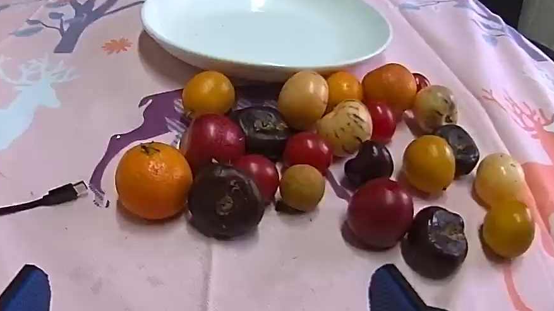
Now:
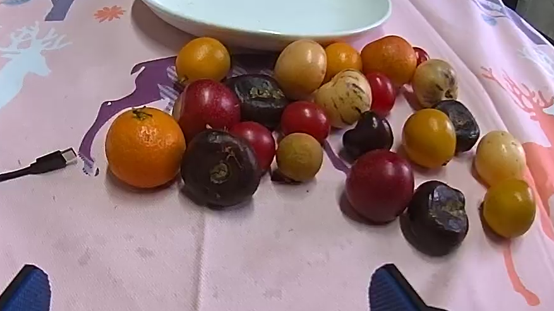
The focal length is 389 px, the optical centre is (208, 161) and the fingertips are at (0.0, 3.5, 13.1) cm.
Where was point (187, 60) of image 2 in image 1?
[193, 94]
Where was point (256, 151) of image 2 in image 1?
[260, 183]
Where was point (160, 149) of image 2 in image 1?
[168, 182]
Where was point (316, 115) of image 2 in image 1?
[318, 146]
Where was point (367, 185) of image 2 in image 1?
[368, 213]
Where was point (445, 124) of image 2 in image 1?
[444, 150]
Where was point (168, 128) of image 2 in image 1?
[175, 162]
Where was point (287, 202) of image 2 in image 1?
[290, 231]
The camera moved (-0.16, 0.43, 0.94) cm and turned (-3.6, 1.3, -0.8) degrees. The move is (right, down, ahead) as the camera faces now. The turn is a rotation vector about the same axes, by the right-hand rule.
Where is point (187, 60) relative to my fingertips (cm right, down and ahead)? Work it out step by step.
Match in image 1: (193, 94)
Lens distortion: small
Without the rotation = (193, 94) rotated by (3.6, -1.3, 0.8) degrees = (185, 68)
Disparity in y = 68 − 60 = 8 px, too small to triangulate
Depth ≈ 26.5 cm
Right of the camera ≈ -1.4 cm
Down from the camera ≈ -7.1 cm
Offset = (right, down, depth) − fingertips = (-1.4, -7.1, 26.5) − (0.0, 3.5, 13.1) = (-1.4, -10.6, 13.4) cm
Would the fingertips close on that exact spot? no
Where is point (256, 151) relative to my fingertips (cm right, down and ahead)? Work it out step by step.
Match in image 1: (260, 183)
Lens distortion: small
Without the rotation = (260, 183) rotated by (3.6, -1.3, 0.8) degrees = (251, 159)
Disparity in y = 159 − 151 = 8 px, too small to triangulate
Depth ≈ 21.0 cm
Right of the camera = (x − centre x) × depth / focal length = (256 − 208) × 21.0 / 389 = 2.6 cm
Down from the camera = (y − centre y) × depth / focal length = (151 − 161) × 21.0 / 389 = -0.5 cm
Offset = (right, down, depth) − fingertips = (2.6, -0.5, 21.0) − (0.0, 3.5, 13.1) = (2.6, -4.0, 7.9) cm
Would the fingertips close on that exact spot? no
